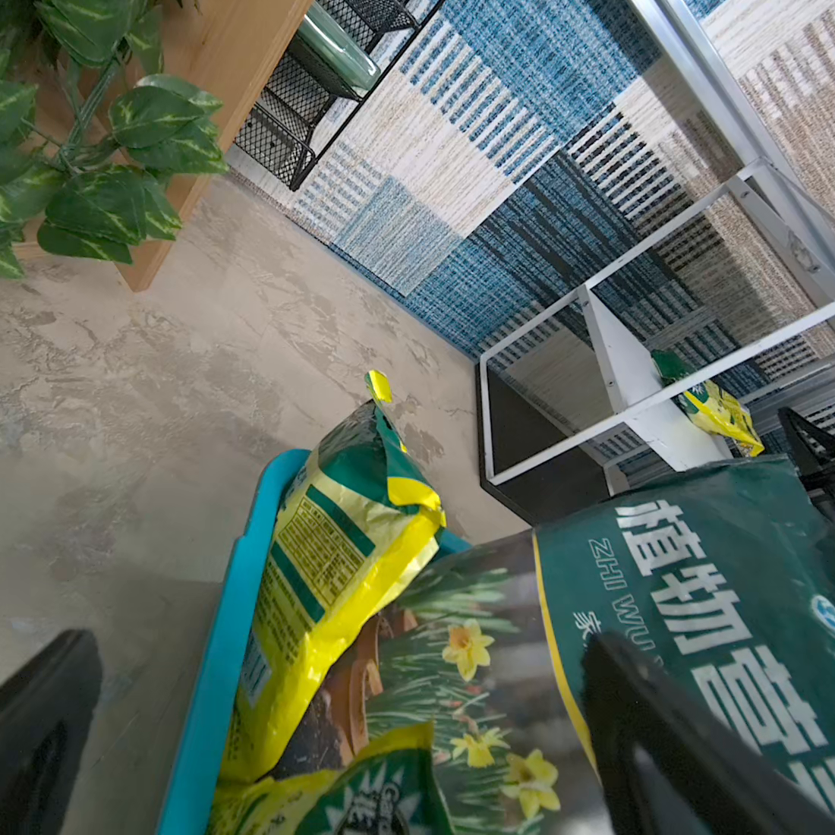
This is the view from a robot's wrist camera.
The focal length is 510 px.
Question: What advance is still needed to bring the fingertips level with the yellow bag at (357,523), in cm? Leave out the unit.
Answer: 10.4

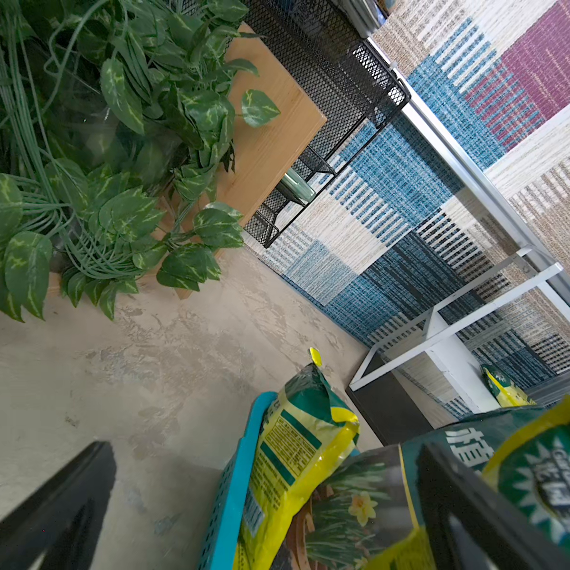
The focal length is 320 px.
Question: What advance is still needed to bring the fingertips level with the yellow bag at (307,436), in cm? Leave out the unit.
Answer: 11.2

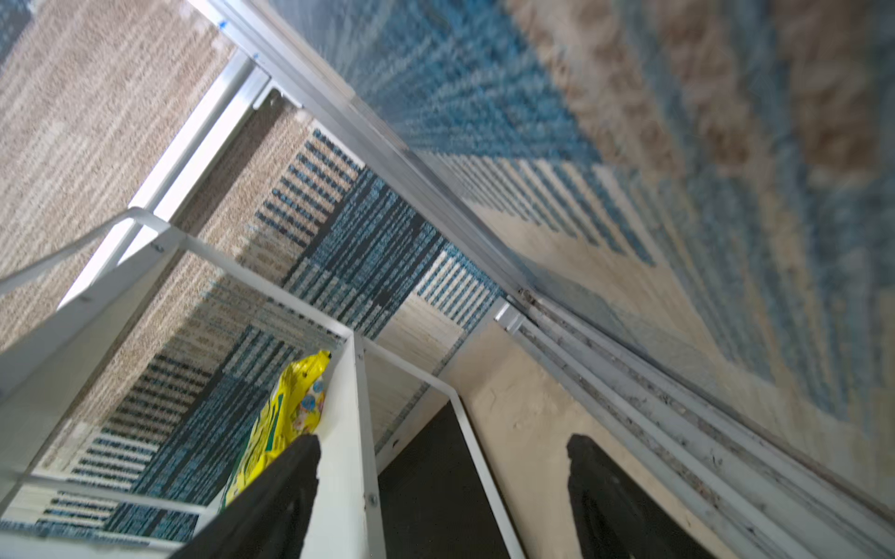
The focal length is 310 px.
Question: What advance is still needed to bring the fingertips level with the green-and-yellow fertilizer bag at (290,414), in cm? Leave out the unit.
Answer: 12.8

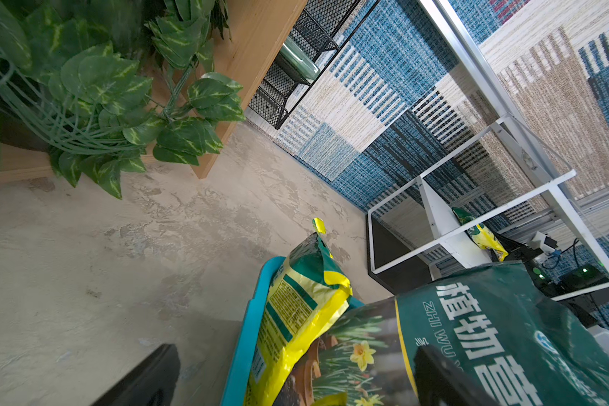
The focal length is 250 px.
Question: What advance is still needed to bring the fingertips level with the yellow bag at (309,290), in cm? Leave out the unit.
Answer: 10.3

